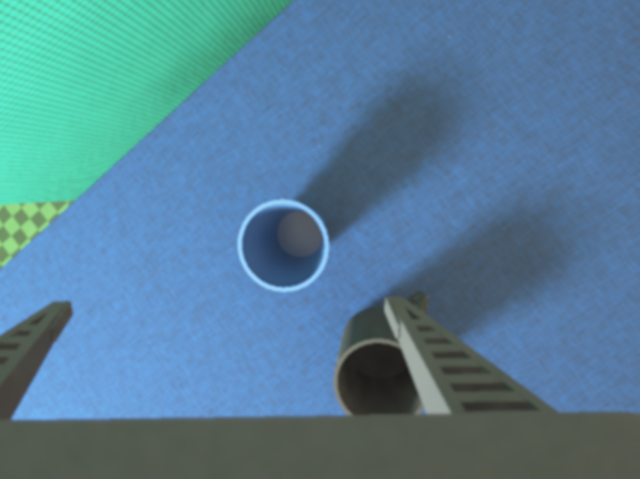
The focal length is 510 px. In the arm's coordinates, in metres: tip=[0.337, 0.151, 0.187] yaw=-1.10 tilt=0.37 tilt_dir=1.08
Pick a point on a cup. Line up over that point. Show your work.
Cup: at (283, 246)
Where the gripper would land: (321, 227)
Offset right in the image ≈ -0.048 m
Offset up in the image ≈ -0.027 m
Image right, in the arm's axes = (cos(yaw), sin(yaw)) = (cos(-1.10), sin(-1.10)) = (0.454, -0.891)
Image up, in the arm's axes = (-sin(yaw), cos(yaw)) = (0.891, 0.454)
Move = offset right × image right + offset up × image up = -0.048 × (0.454, -0.891) + (-0.027) × (0.891, 0.454) = (-0.046, 0.031) m
Goal = tip + move = (0.337, 0.151) + (-0.046, 0.031) = (0.291, 0.182) m
Distance to move = √((-0.046)² + 0.031²) = 0.055 m
Already lined up (within 0.02 m)? 0.055 ≥ 0.02, so no
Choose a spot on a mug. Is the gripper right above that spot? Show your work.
Mug: at (375, 366)
Where the gripper would land: (321, 227)
Offset right in the image ≈ 0.041 m
Offset up in the image ≈ -0.143 m
Image right, in the arm's axes = (cos(yaw), sin(yaw)) = (cos(-1.10), sin(-1.10)) = (0.454, -0.891)
Image up, in the arm's axes = (-sin(yaw), cos(yaw)) = (0.891, 0.454)
Move = offset right × image right + offset up × image up = 0.041 × (0.454, -0.891) + (-0.143) × (0.891, 0.454) = (-0.109, -0.101) m
Goal = tip + move = (0.337, 0.151) + (-0.109, -0.101) = (0.228, 0.050) m
Distance to move = √((-0.109)² + (-0.101)²) = 0.149 m
Lined up (within 0.02 m)? 0.149 ≥ 0.02, so no
